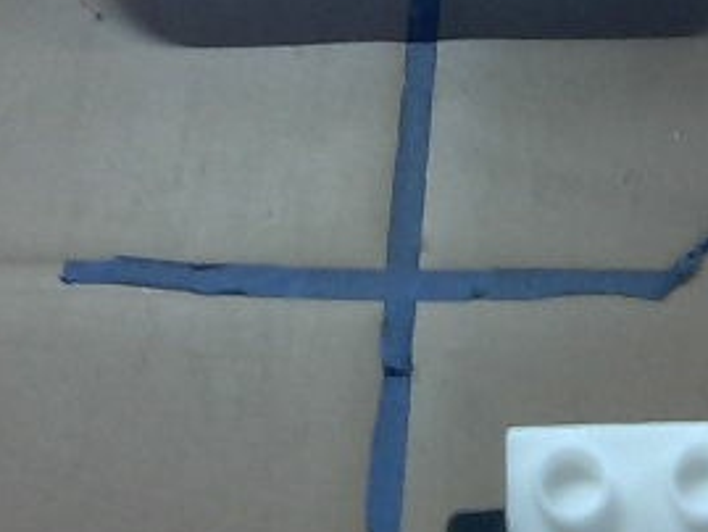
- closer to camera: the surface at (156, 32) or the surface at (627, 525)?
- the surface at (627, 525)
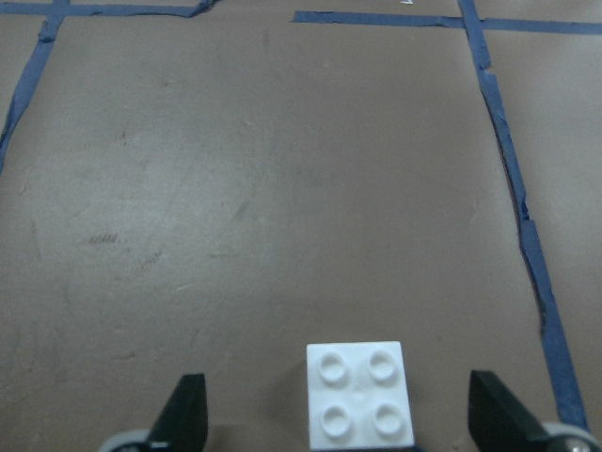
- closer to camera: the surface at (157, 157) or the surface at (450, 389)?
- the surface at (450, 389)
